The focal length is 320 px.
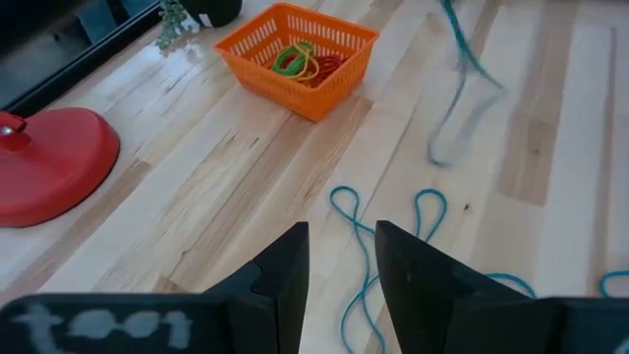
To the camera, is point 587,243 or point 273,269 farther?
point 587,243

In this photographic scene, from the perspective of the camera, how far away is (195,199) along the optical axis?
12.07 inches

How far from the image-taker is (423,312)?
0.236 ft

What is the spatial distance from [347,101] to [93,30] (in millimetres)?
1827

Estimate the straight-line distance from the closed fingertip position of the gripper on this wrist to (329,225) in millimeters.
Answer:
166

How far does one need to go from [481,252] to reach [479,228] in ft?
0.067

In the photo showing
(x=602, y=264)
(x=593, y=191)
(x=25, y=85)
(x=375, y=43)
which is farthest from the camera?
(x=25, y=85)

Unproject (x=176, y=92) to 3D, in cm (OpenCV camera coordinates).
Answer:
(-18.0, -11.2, 40.7)

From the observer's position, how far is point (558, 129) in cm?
30.5

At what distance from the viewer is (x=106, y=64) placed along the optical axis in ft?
1.535

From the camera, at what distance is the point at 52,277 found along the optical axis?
275 mm

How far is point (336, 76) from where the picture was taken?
0.305 metres

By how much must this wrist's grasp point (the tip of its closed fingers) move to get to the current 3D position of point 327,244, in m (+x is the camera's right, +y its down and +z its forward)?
(-0.001, 0.034, 0.154)

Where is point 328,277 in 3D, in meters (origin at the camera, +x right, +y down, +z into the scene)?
(0.009, 0.076, 0.248)

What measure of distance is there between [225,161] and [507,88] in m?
0.313

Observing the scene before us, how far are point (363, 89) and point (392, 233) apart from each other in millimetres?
301

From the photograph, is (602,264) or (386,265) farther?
(602,264)

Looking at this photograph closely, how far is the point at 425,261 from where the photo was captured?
7.6cm

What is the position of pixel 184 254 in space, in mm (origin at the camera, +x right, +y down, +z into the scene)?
(-114, 64, 274)

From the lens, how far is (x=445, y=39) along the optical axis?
0.407 meters

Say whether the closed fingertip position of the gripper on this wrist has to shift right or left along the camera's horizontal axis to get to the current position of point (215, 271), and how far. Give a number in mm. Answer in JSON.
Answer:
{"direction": "left", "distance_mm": 93}

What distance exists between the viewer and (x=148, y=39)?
49.5cm

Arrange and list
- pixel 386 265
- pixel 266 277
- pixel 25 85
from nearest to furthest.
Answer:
pixel 266 277
pixel 386 265
pixel 25 85

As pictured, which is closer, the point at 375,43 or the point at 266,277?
the point at 266,277

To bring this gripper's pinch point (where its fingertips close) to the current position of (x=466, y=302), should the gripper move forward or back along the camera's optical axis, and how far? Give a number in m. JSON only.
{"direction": "back", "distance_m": 0.052}

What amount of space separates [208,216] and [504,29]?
425 millimetres

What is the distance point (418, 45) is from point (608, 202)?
0.871 feet
